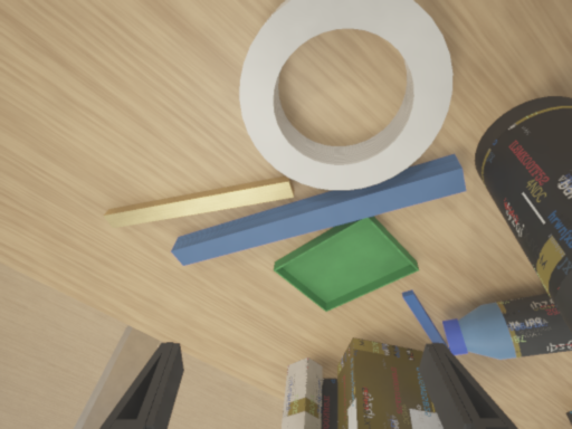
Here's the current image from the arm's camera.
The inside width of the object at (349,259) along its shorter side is 2.7 inches.
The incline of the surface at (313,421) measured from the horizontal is 90 degrees.
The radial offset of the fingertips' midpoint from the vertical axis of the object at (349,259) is 4.3 inches.
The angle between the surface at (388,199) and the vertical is 90 degrees.
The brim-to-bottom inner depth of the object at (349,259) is 0.4 inches.
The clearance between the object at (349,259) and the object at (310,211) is 0.2 inches.
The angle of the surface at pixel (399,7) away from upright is 90 degrees.
